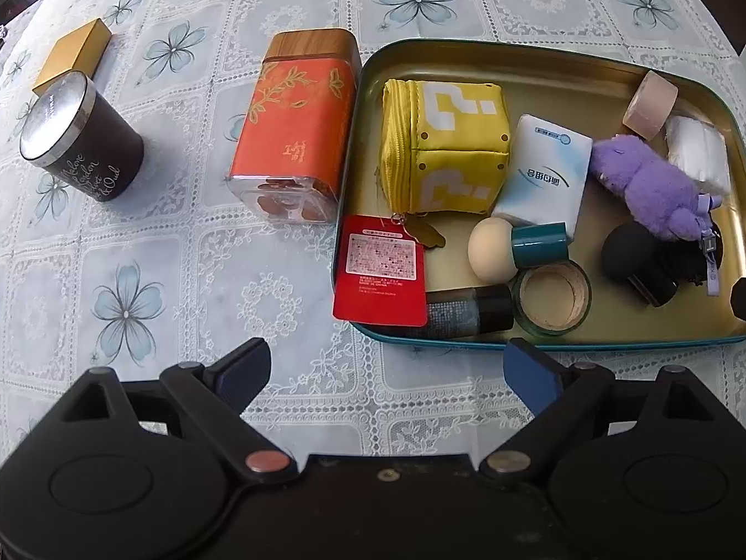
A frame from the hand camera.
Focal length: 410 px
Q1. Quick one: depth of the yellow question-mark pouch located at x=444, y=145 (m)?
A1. about 0.206 m

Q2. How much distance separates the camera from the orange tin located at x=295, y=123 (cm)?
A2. about 22.6 cm

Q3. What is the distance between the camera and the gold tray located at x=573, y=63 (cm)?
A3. about 26.9 cm

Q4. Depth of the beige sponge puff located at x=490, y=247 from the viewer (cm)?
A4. about 22.5 cm

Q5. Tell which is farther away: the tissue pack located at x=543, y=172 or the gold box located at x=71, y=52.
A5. the gold box

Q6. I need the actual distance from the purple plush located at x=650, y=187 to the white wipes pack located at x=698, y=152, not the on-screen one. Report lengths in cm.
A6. about 8.4 cm

